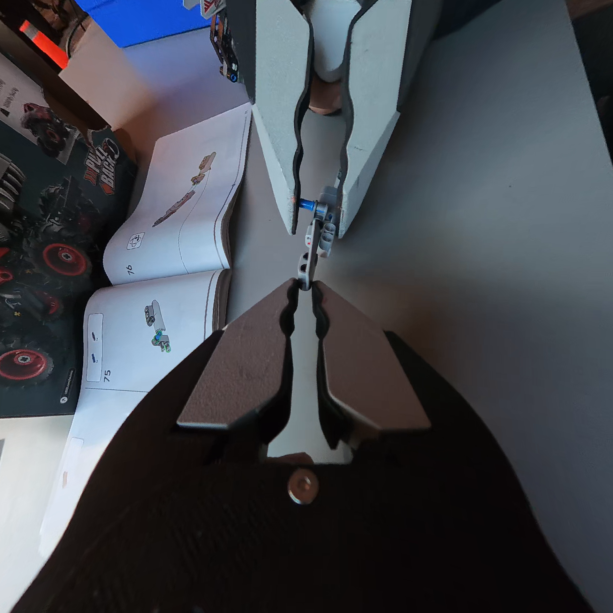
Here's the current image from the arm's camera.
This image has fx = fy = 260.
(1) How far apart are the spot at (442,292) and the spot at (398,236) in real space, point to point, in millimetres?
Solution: 45
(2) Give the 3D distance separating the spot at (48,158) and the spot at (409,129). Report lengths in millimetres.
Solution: 288
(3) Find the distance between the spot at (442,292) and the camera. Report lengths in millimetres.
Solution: 145
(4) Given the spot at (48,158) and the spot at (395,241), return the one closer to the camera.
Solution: spot at (395,241)
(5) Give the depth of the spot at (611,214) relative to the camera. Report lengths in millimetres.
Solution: 130
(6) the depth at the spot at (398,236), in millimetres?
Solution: 164
